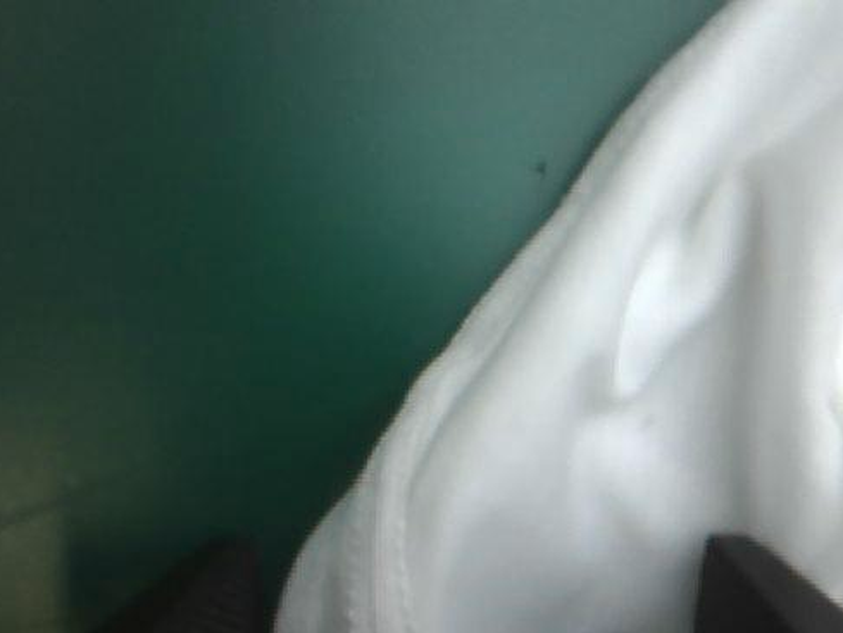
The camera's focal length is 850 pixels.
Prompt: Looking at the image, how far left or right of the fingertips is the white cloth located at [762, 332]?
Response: Right: 40 mm

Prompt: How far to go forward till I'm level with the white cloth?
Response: Approximately 17 mm

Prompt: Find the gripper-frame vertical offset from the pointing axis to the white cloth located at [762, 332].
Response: Up: 33 mm

